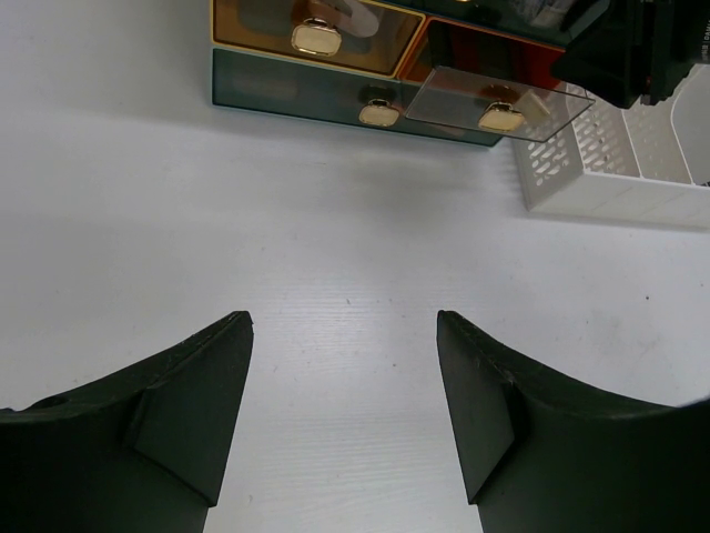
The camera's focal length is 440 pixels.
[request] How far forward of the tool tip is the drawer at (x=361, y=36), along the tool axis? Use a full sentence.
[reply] The forward offset of the drawer at (x=361, y=36) from the gripper's fingertips along the approach axis is 295 mm.
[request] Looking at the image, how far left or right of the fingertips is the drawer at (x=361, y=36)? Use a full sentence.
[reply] Relative to the jaws, the side-to-side position of the drawer at (x=361, y=36) is 9 mm right.
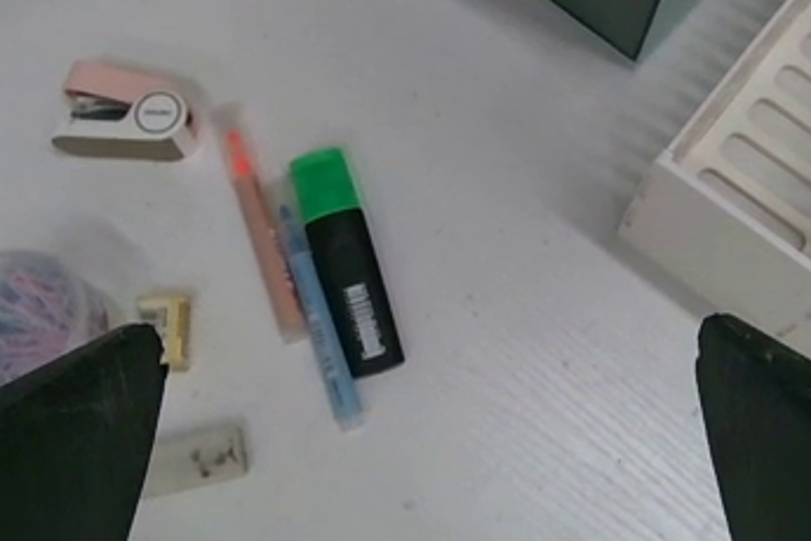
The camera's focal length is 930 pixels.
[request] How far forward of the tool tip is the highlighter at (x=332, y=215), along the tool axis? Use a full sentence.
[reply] The forward offset of the highlighter at (x=332, y=215) from the gripper's fingertips along the approach axis is 189 mm.
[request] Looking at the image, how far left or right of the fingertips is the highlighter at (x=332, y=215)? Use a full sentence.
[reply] Relative to the jaws, the side-to-side position of the highlighter at (x=332, y=215) is 51 mm left.
